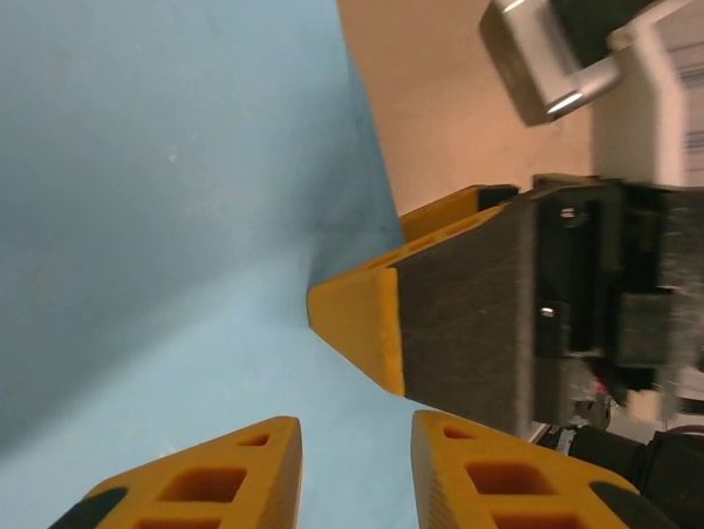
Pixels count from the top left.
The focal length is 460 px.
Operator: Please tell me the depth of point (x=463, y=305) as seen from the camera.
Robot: 0.112 m
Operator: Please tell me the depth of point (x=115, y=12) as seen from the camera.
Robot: 0.099 m
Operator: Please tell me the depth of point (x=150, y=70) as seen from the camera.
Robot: 0.106 m
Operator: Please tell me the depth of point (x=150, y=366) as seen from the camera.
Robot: 0.114 m
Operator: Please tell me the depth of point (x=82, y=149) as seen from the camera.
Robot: 0.098 m
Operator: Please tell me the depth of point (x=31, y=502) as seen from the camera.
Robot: 0.097 m
